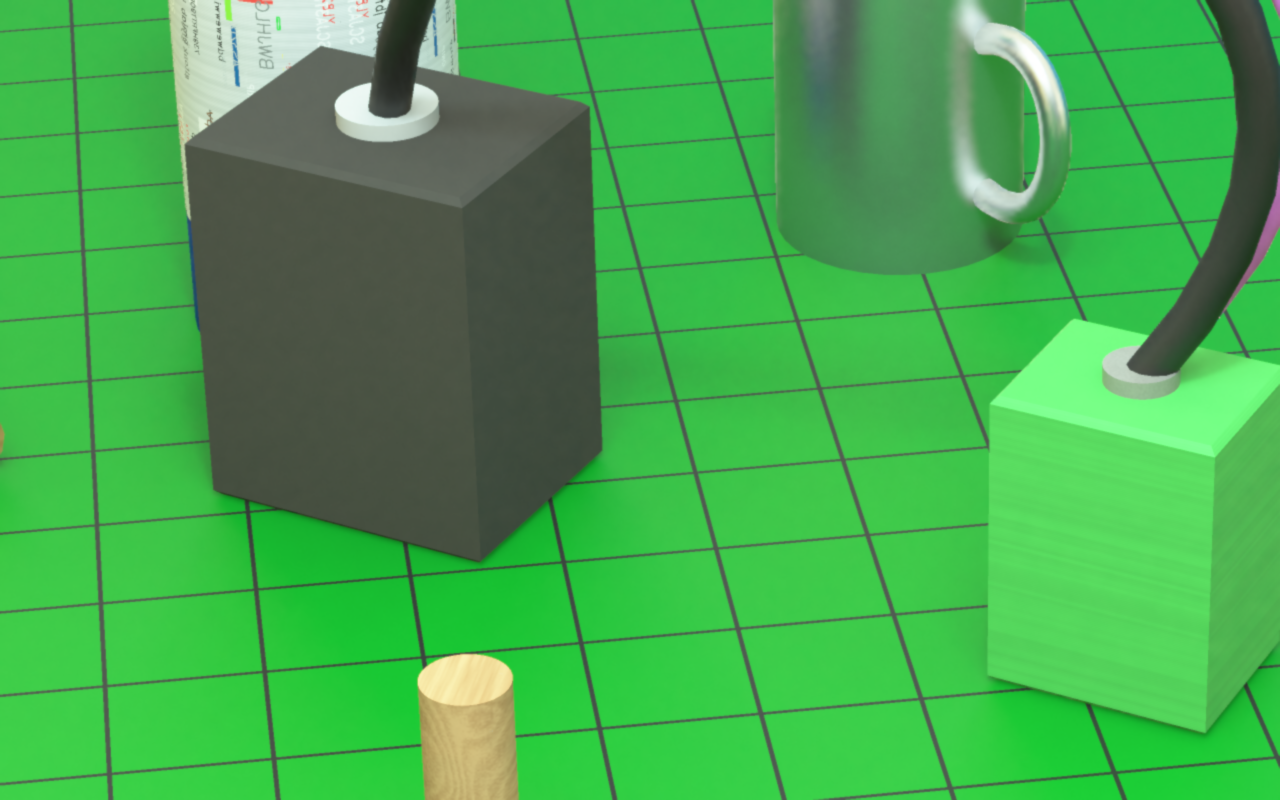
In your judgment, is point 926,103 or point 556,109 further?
point 926,103

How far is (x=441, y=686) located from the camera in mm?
1163

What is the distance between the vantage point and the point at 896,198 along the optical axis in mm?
1519

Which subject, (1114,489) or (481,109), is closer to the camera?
(1114,489)

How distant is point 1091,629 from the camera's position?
4.246ft

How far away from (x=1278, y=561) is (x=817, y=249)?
272 millimetres

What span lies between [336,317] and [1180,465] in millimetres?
258

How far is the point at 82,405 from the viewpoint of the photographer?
4.831ft

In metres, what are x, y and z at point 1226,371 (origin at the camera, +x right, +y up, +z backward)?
(0.158, 0.008, -1.285)

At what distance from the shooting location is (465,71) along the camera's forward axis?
167.5 cm

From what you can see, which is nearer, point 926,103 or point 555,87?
point 926,103

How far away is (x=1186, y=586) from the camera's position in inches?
50.08

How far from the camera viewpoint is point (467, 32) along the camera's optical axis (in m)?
1.70

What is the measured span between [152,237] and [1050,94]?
0.30 meters

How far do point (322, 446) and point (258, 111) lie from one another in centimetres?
9.9

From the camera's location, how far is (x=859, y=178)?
1518 millimetres

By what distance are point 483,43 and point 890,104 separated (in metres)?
0.24

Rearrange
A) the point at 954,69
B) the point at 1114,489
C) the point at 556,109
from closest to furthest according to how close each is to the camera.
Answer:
the point at 1114,489
the point at 556,109
the point at 954,69

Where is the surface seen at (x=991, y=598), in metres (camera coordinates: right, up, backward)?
(0.096, -0.054, -1.306)

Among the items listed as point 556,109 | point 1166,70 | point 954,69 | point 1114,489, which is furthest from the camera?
point 1166,70

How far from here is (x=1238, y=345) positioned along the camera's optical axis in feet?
4.87

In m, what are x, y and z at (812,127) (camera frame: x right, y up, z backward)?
(0.055, 0.087, -1.520)

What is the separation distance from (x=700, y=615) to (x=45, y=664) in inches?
7.30
